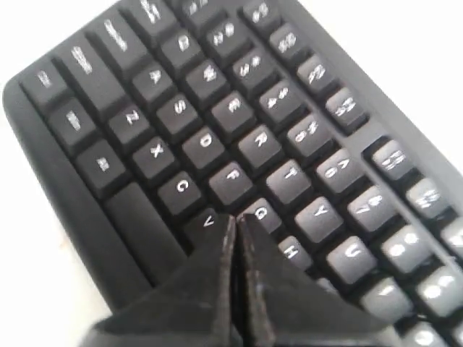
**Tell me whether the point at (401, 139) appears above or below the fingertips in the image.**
The point at (401, 139) appears above the fingertips in the image.

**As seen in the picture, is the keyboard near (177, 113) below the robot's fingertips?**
No.

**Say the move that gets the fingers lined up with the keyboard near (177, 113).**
Translate 0.024 m to the left and 0.038 m up.

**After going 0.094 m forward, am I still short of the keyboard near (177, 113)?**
No

